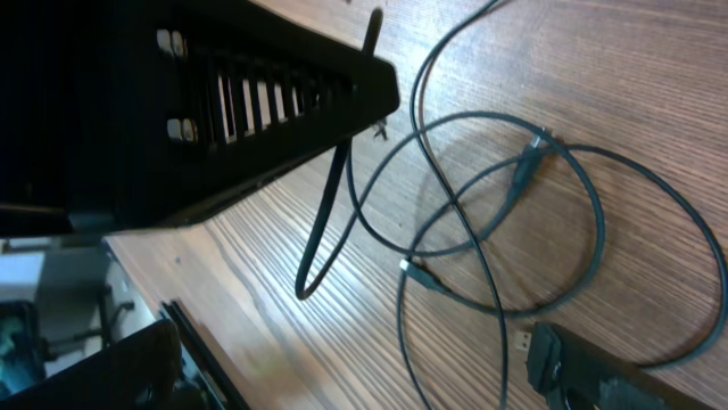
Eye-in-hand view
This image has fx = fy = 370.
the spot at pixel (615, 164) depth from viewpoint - 0.216 m.
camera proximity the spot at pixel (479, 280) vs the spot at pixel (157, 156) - The spot at pixel (157, 156).
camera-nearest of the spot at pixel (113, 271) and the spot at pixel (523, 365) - The spot at pixel (523, 365).
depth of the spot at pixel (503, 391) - 0.248 m.
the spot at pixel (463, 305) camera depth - 0.267 m.
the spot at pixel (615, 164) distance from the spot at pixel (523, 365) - 0.139 m.
